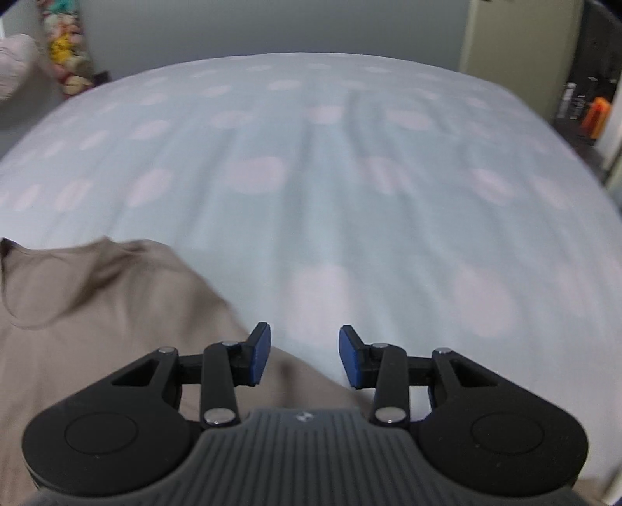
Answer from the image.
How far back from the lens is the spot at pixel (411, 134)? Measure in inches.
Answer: 15.4 in
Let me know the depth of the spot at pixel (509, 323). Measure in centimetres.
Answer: 21.3 cm
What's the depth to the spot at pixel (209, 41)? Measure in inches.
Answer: 46.3 in
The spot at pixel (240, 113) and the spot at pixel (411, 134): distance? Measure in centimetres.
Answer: 28.2 cm
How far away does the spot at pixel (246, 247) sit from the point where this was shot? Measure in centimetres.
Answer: 26.7 cm
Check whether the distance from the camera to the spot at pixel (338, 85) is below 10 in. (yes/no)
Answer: no
